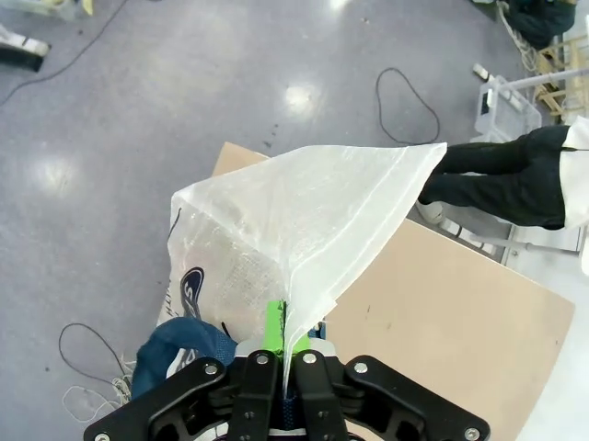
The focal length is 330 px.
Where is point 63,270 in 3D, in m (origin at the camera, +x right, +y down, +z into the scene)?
(-0.960, 0.190, 1.144)

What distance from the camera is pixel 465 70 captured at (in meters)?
1.629

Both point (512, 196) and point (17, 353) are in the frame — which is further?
point (17, 353)

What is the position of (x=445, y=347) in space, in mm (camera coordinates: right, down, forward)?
(318, 259, 621)

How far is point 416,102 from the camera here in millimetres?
1543

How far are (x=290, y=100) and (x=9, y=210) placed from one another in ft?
4.369

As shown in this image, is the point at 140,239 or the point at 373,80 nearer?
the point at 140,239

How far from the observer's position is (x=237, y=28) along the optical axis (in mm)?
1279

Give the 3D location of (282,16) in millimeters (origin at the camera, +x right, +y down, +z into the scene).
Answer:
(-57, -954, 1325)

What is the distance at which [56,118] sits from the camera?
3.612 ft

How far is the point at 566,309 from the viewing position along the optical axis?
793mm

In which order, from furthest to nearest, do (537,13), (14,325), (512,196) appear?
1. (537,13)
2. (14,325)
3. (512,196)

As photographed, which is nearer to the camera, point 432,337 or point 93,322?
point 432,337

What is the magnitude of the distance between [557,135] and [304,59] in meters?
1.078

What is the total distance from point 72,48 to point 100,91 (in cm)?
28.9

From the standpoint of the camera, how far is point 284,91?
4.446 feet

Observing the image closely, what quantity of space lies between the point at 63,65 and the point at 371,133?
1.445 meters

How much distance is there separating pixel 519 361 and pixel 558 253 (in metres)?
0.749

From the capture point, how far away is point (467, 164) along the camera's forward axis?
3.841ft

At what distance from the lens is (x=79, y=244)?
1163mm

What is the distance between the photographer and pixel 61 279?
3.750ft

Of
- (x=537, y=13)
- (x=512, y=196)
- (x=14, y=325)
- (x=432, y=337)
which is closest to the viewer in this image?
(x=432, y=337)

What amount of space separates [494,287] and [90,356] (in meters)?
1.503
